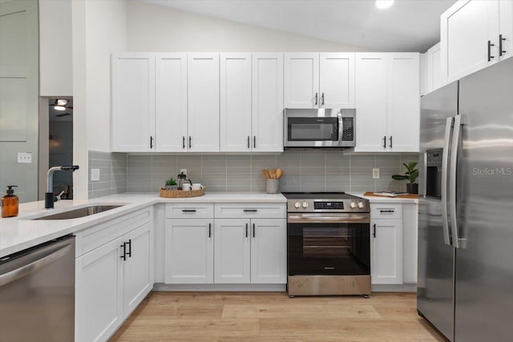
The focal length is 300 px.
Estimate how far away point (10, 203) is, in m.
1.75
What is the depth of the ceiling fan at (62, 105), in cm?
327.9
